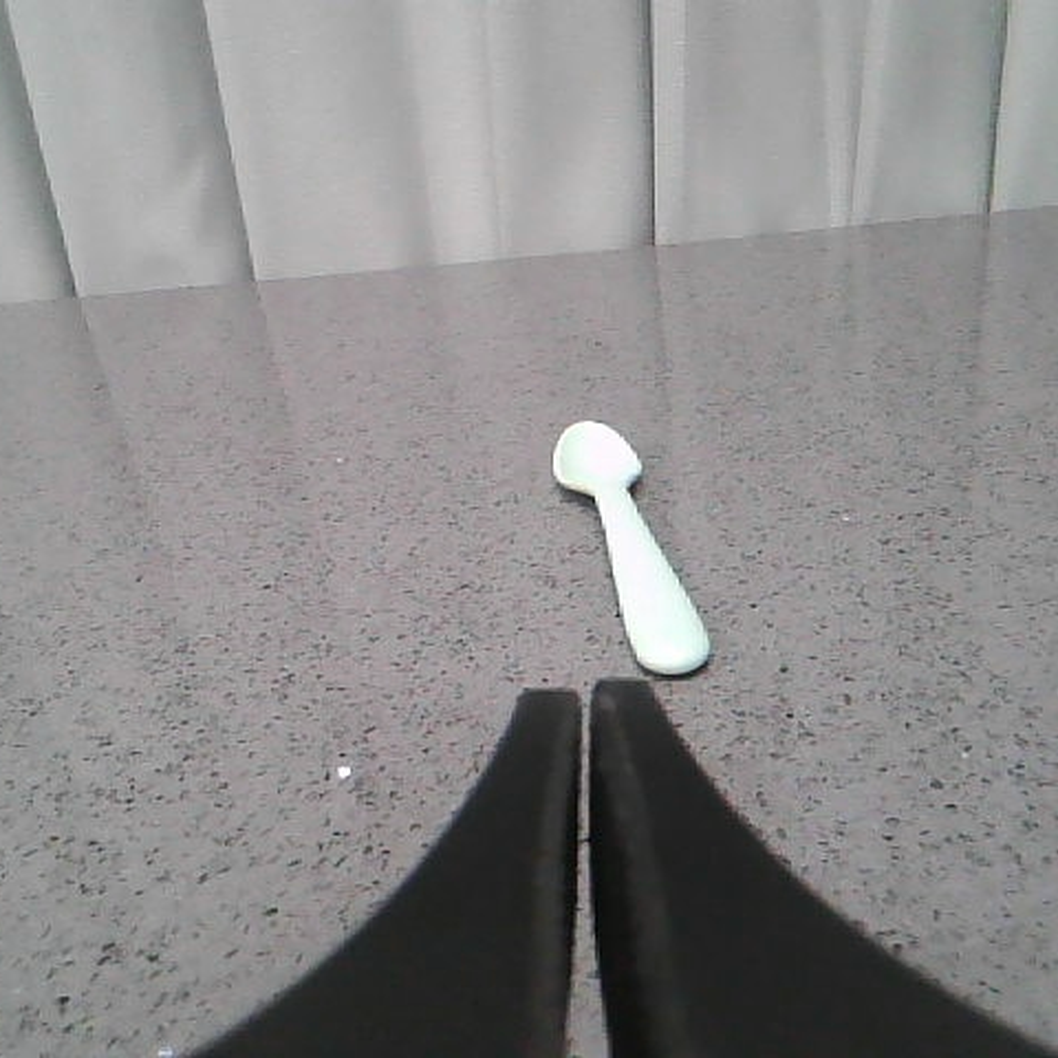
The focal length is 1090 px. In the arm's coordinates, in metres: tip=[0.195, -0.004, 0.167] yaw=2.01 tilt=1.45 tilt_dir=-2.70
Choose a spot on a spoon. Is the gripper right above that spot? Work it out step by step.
Spoon: at (594, 461)
Spot straight below the gripper: below the image
Error right in the image ≈ 0.005 m
Error up in the image ≈ 0.275 m
Image right, in the arm's axes = (cos(yaw), sin(yaw)) = (cos(2.01), sin(2.01)) = (-0.425, 0.905)
Image up, in the arm's axes = (-sin(yaw), cos(yaw)) = (-0.905, -0.425)
Move = error right * image right + error up * image up = 0.005 * (-0.425, 0.905) + 0.275 * (-0.905, -0.425) = (-0.251, -0.112) m
Goal = tip + move = (0.195, -0.004) + (-0.251, -0.112) = (-0.056, -0.116) m
Length of the move = sqrt((-0.251)^2 + (-0.112)^2) = 0.275 m
Lined up (within 0.02 m)? 0.275 >= 0.02, so no
